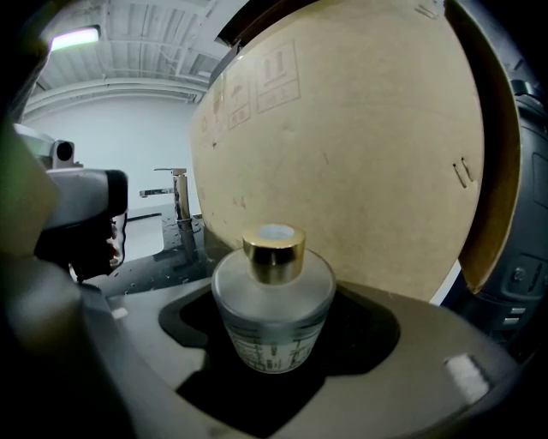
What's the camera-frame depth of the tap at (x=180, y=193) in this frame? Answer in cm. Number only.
34.8
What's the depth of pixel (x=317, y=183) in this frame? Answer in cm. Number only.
9.7
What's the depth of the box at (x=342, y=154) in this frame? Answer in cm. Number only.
7.8
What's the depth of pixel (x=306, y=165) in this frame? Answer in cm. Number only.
9.9
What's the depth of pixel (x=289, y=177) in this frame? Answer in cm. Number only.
11.2
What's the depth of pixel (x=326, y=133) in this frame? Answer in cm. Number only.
8.0
